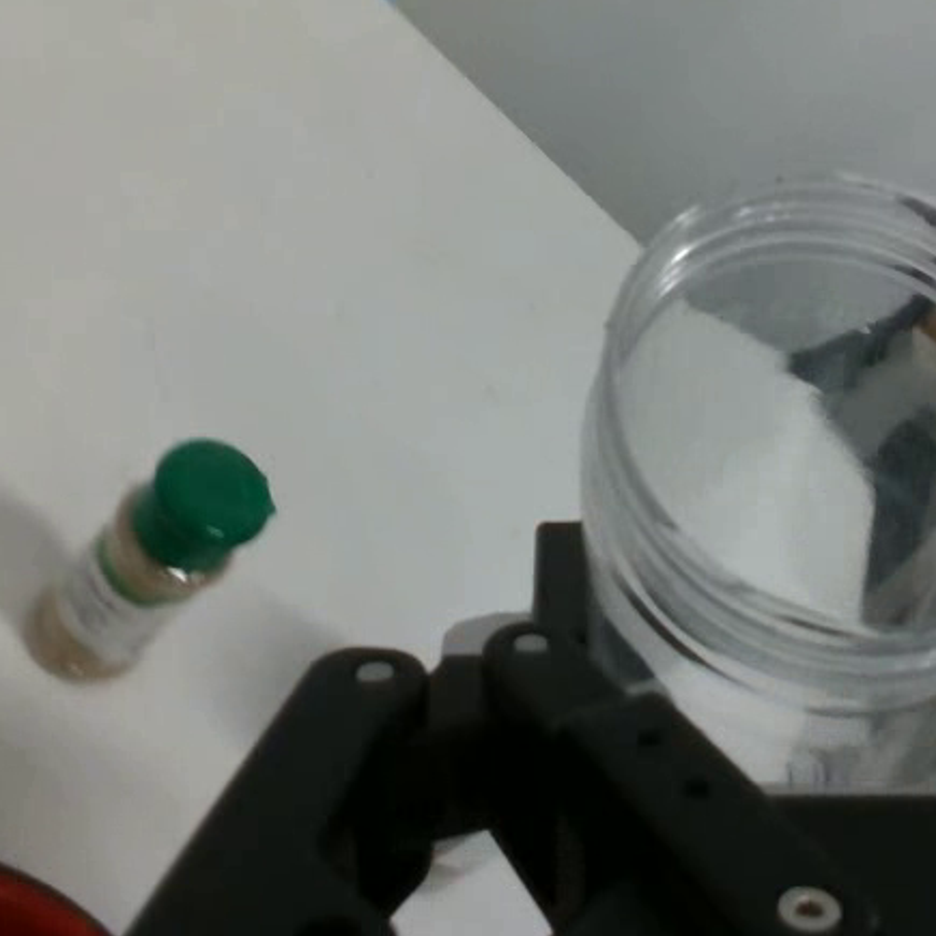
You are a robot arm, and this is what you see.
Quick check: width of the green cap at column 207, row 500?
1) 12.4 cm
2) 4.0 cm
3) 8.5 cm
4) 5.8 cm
2

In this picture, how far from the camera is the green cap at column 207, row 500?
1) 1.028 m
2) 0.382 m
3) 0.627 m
2

